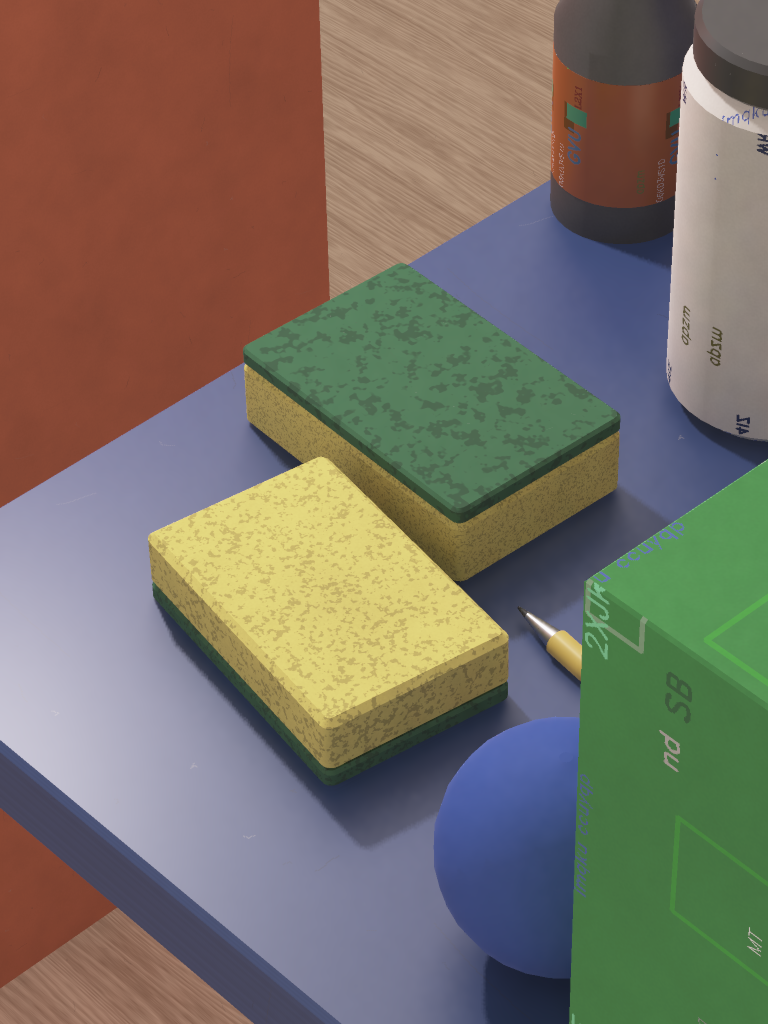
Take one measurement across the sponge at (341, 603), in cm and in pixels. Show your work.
Physical size ≈ 6.6 cm
Endpoints: (242, 694), (411, 540)
Apparent size = sqrt((411 - 242)^2 + (694 - 540)^2) = 229 px
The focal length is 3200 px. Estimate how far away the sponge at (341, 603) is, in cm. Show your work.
Depth = focal length * physical size / apparent size = 3200 * 6.6 / 229 = 92.2 cm
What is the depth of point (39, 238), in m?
1.462
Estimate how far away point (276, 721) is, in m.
0.893
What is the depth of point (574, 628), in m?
0.926
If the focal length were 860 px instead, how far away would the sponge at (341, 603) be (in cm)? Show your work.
Depth = focal length * physical size / apparent size = 860 * 6.6 / 229 = 24.8 cm
